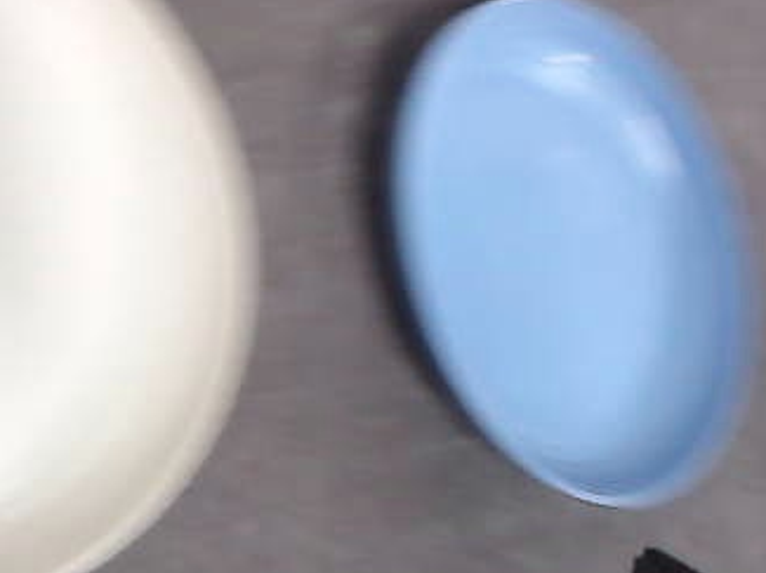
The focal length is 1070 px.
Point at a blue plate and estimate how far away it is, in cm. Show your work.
Location: (569, 227)
Endpoints: (498, 0), (649, 503)
Size in pixels = √((649 − 498)² + (503 − 0)²) = 525 px
Physical size ≈ 20.1 cm
Distance = focal length × physical size / size in pixels = 1070 × 20.1 / 525 = 41.0 cm
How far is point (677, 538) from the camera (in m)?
0.462
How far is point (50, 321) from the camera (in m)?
0.312
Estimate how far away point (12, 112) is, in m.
0.316
